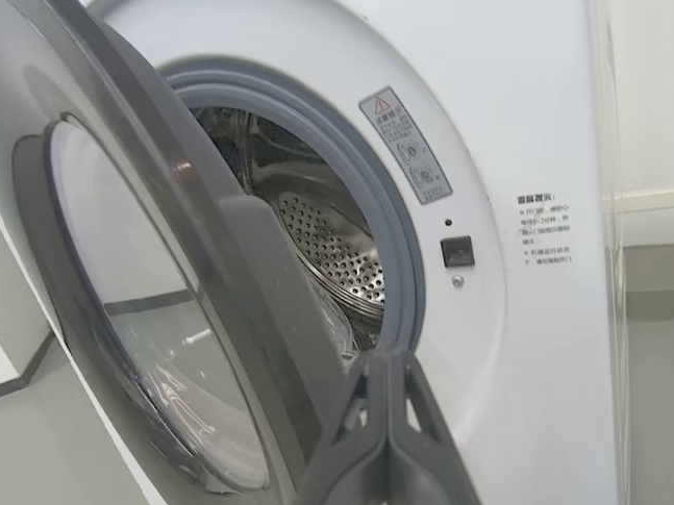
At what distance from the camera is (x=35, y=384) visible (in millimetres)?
1508

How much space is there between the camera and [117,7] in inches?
14.91

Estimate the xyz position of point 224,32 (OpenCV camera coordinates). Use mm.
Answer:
(-76, -147, 356)

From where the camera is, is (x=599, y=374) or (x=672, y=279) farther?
(x=672, y=279)

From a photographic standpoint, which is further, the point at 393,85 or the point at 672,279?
the point at 672,279

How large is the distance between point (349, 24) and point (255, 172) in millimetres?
434

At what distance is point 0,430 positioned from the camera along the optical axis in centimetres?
128.1

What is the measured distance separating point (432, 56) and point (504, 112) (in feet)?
0.17

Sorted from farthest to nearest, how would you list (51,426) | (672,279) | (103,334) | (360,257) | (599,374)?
(51,426), (672,279), (360,257), (103,334), (599,374)

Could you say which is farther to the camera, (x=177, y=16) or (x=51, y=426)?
(x=51, y=426)

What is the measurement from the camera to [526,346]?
1.071 feet

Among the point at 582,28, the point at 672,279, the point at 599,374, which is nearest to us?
the point at 582,28

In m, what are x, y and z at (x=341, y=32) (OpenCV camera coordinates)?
(0.003, -0.134, 0.320)

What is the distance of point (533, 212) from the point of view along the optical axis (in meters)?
0.29

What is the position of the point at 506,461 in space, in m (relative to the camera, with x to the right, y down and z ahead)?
(0.127, 0.158, 0.367)

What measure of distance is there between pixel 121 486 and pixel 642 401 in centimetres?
91.2

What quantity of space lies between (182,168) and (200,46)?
22.9cm

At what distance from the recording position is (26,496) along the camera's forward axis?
97.4 cm

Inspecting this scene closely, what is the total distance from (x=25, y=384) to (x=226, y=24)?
1.52 meters

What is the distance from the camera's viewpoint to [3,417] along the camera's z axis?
1.35 metres

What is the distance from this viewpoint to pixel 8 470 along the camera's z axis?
1.08m

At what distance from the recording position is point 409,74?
30.9 centimetres

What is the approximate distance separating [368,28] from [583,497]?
35.1 cm
